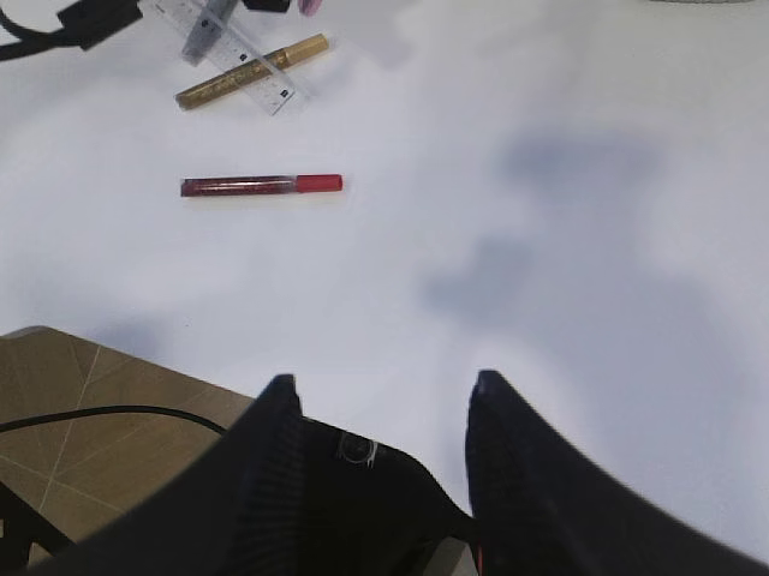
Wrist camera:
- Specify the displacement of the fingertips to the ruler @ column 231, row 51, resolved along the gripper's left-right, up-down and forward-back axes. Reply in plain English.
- To get to the ruler @ column 231, row 51: 113 mm to the left, 33 mm up and 410 mm forward.
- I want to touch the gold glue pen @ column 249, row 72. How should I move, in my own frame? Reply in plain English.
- 97 mm to the left, 19 mm up and 392 mm forward in the gripper frame.
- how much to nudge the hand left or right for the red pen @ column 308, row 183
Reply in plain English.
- Around 48 mm to the left.
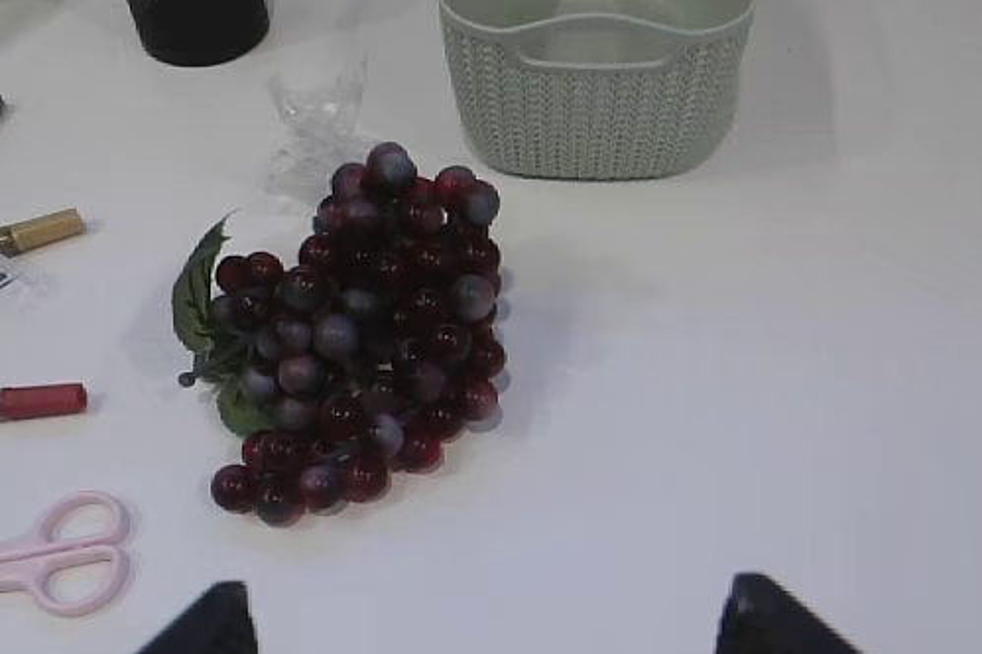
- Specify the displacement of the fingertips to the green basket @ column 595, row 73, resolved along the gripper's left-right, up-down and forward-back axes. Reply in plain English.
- To get to the green basket: 59 mm to the right, 26 mm up and 366 mm forward.
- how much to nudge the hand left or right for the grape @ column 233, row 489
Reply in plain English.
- Around 95 mm to the left.
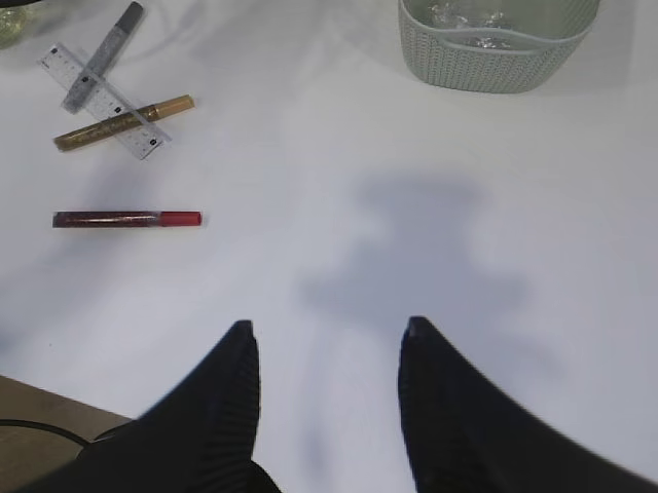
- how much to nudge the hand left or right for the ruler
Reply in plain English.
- Around 199 mm to the left.
